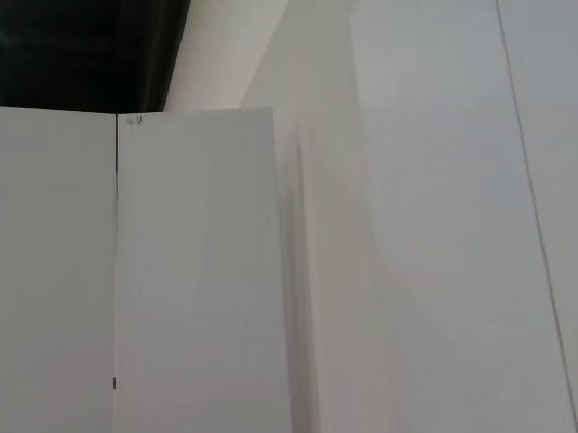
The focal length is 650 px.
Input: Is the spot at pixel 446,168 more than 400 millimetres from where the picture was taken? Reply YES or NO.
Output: YES
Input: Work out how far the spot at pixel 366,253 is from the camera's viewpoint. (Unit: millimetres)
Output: 1021
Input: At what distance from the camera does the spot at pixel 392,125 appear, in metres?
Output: 0.931
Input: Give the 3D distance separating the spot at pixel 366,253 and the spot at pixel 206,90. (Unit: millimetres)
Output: 1520
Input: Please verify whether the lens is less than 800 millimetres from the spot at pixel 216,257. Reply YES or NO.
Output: NO
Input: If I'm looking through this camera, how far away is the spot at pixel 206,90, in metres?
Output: 2.388
